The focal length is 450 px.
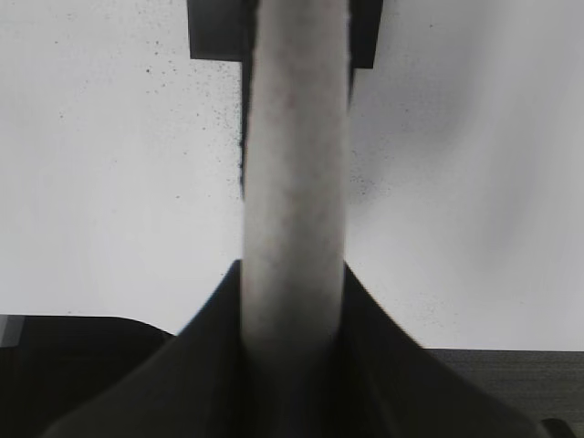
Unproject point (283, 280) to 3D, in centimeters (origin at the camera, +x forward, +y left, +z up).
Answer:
(8.9, 0.2, -1.6)

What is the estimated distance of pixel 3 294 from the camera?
0.873 feet

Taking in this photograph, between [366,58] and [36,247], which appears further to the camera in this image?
[36,247]

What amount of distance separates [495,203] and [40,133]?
23.1cm

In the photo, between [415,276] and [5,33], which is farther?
[415,276]

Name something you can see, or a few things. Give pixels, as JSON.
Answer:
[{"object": "handle", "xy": [293, 137]}]

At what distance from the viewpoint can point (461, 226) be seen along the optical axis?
0.249m

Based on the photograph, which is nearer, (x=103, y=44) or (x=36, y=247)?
(x=103, y=44)

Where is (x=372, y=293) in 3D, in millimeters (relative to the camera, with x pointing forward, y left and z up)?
(275, -48, -56)

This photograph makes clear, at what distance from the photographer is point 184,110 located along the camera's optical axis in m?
0.208

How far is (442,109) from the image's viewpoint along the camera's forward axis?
0.692 ft

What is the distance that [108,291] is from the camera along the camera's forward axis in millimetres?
268

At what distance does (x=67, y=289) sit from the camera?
26.6 centimetres

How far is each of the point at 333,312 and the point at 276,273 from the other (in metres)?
0.015

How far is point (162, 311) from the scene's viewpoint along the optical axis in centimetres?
27.8

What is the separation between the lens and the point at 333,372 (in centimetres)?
9.4

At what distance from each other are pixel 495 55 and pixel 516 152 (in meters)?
0.053
